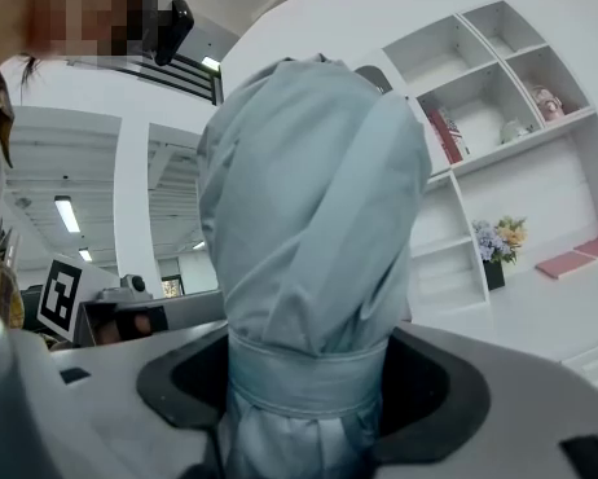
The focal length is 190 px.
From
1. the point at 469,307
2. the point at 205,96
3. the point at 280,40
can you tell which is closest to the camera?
the point at 469,307

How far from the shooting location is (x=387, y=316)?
0.067m

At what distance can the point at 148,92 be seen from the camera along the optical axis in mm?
1087

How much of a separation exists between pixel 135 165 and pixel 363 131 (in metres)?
1.451

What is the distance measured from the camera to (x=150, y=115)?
1.084 m

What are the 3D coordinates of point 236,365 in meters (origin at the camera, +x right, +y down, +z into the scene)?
(-0.026, 0.051, 0.072)

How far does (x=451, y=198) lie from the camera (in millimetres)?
704

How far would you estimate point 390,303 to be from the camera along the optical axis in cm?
6.7

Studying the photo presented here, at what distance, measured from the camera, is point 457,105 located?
1.965ft

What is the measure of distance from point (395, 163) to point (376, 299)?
1.84 inches

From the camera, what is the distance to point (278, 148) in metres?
0.059

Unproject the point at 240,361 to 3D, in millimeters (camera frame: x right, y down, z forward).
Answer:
(-23, 47, 69)

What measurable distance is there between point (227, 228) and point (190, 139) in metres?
1.831

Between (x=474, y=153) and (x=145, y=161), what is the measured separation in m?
1.820

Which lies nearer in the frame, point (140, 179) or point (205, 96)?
point (140, 179)

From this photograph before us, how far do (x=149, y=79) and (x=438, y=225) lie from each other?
2.551 metres

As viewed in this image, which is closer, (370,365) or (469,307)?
(370,365)

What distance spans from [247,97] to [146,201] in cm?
131.1

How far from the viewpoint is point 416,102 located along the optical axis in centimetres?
54.0

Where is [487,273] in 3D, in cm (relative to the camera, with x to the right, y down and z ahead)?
(71.4, 15.2, 56.3)

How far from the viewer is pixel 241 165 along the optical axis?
0.204 ft

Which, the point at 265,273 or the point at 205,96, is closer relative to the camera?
the point at 265,273

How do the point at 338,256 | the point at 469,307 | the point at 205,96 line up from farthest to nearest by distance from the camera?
the point at 205,96
the point at 469,307
the point at 338,256
